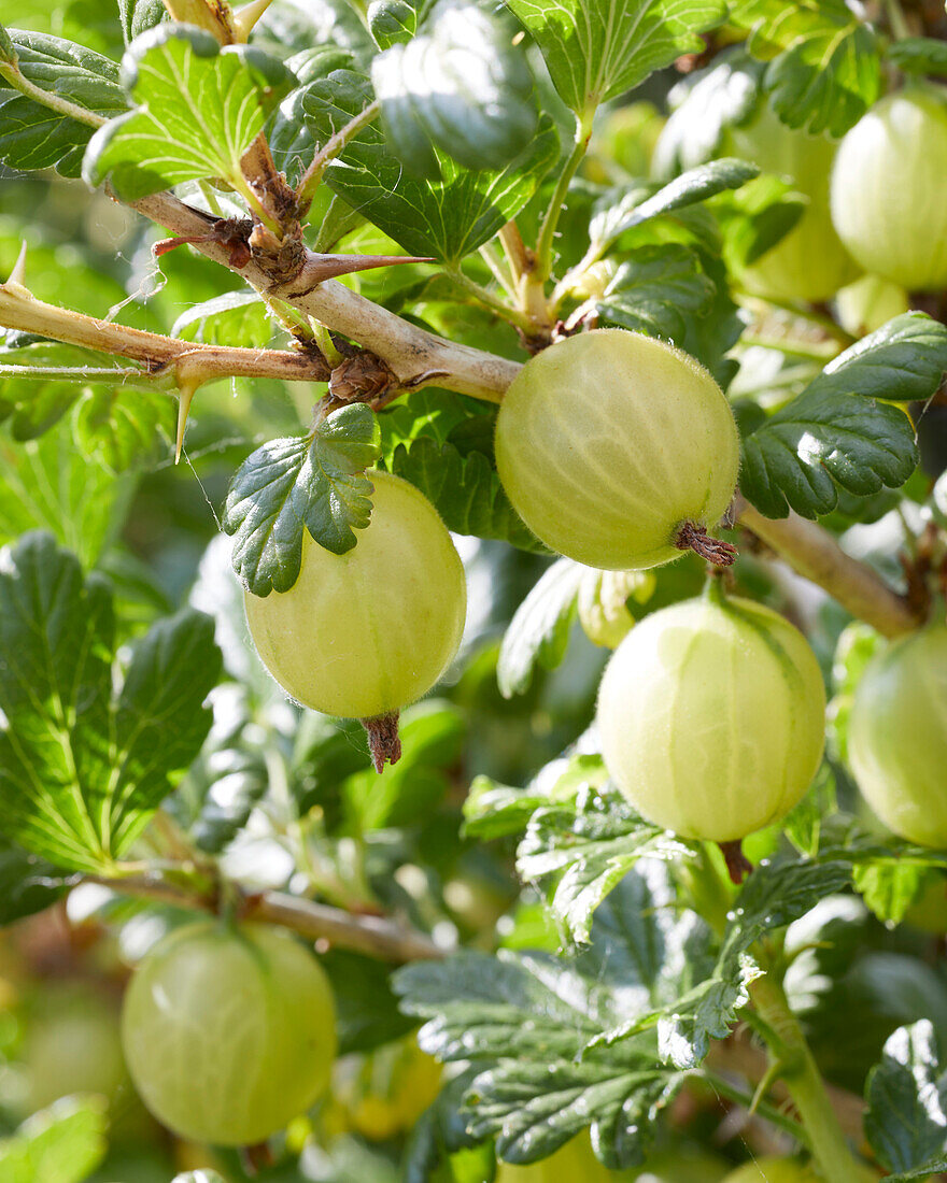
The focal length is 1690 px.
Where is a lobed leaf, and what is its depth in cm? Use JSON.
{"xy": [413, 198], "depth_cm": 12.7}
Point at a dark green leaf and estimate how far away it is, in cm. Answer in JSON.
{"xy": [560, 1025], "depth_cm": 15.4}
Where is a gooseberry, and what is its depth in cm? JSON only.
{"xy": [367, 616], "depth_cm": 12.0}
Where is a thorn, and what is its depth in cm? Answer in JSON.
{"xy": [182, 413], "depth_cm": 12.3}
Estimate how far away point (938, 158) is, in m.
0.161
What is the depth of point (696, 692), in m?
0.132
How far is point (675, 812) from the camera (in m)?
0.133
